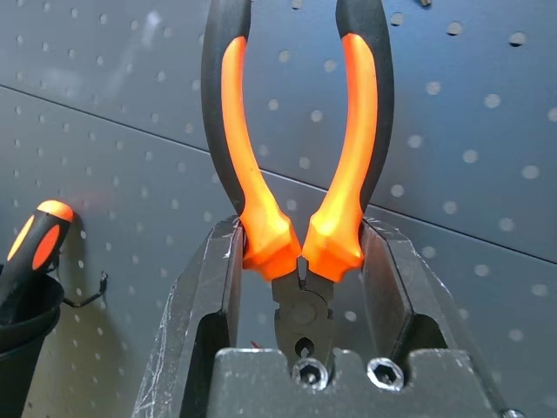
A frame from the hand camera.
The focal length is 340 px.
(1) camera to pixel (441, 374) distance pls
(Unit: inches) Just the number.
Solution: 2.6
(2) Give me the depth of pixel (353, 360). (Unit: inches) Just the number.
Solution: 2.7
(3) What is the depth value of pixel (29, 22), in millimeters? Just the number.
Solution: 244
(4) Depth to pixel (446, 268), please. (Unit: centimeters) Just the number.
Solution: 16.9
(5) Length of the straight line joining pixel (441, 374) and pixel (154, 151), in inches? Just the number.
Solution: 8.0
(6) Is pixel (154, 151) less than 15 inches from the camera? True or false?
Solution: True.
